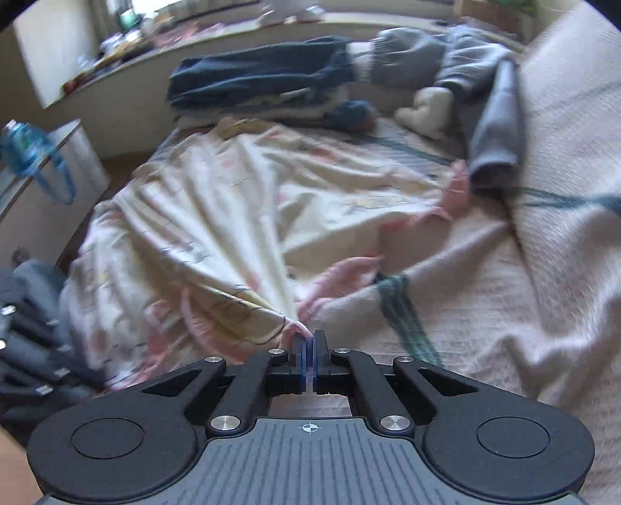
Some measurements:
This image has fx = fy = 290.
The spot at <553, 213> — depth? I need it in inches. about 7.6 in
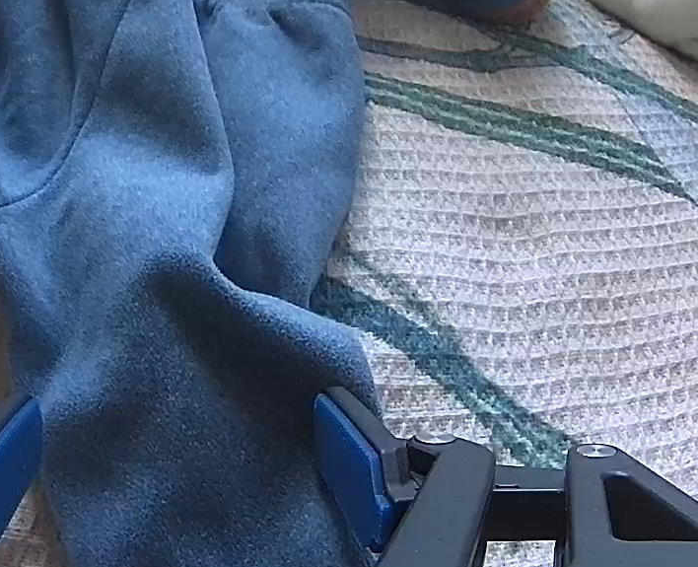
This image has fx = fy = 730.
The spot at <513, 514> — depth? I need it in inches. about 3.8 in
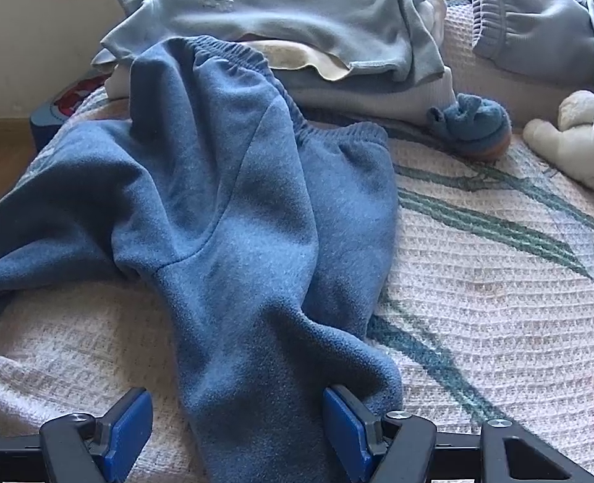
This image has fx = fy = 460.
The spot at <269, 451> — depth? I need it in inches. about 6.0 in
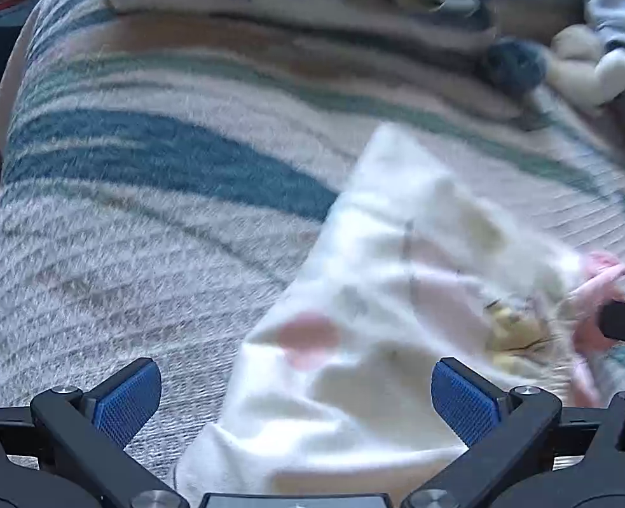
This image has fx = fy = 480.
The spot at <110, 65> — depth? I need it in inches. about 9.0 in
